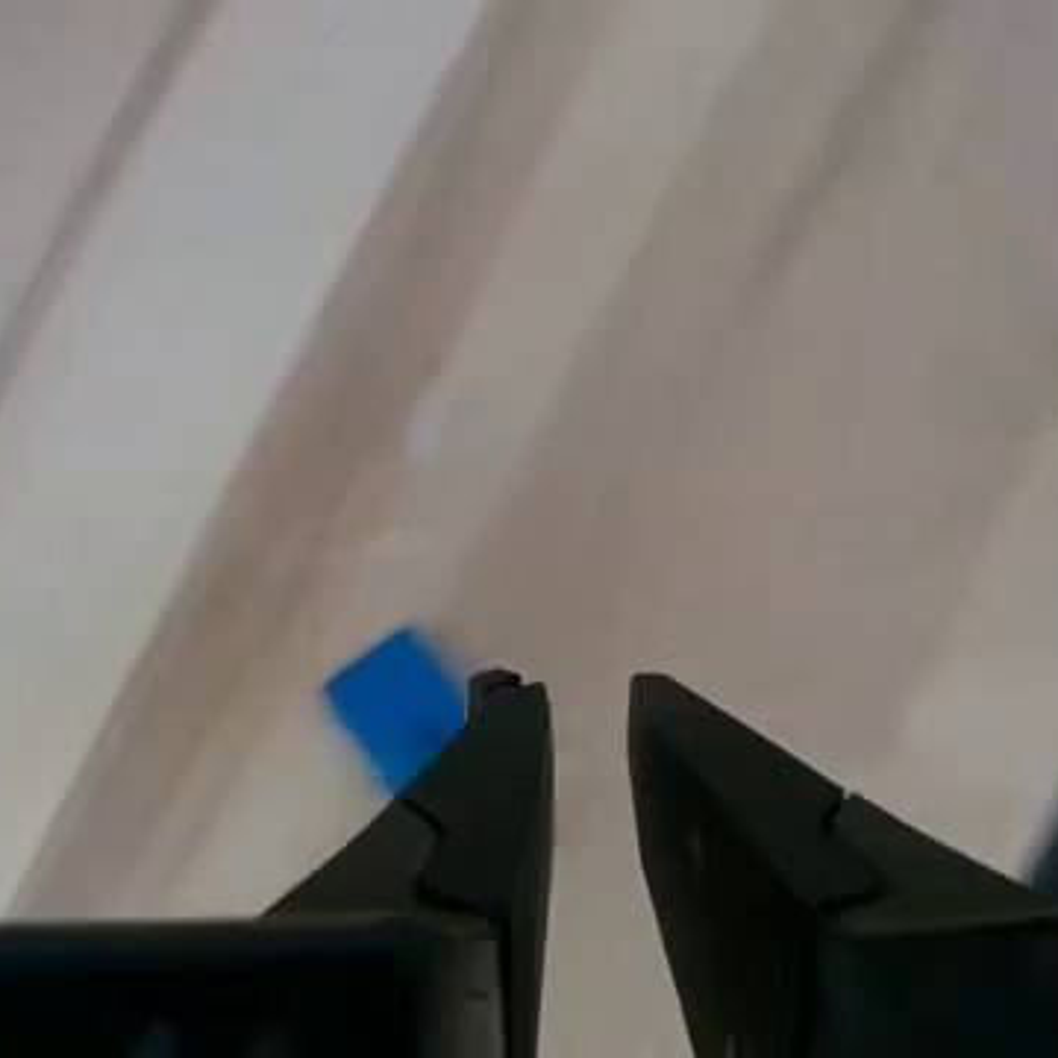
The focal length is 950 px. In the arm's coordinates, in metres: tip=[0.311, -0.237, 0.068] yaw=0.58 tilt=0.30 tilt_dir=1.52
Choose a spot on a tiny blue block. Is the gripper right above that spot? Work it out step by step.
Tiny blue block: pixel (395, 706)
Spot straight below the gripper: (477, 595)
Error right in the picture ≈ -0.017 m
Error up in the picture ≈ -0.019 m
Picture right, in the arm's axes = (cos(yaw), sin(yaw)) = (cos(0.58), sin(0.58)) = (0.836, 0.548)
Picture up, in the arm's axes = (-sin(yaw), cos(yaw)) = (-0.548, 0.836)
Move = error right × picture right + error up × picture up = -0.017 × (0.836, 0.548) + (-0.019) × (-0.548, 0.836) = (-0.004, -0.025) m
New position = tip + move = (0.311, -0.237) + (-0.004, -0.025) = (0.307, -0.262) m
Length of the move = √((-0.004)² + (-0.025)²) = 0.025 m
Lined up (within 0.02 m)? 0.025 ≥ 0.02, so no
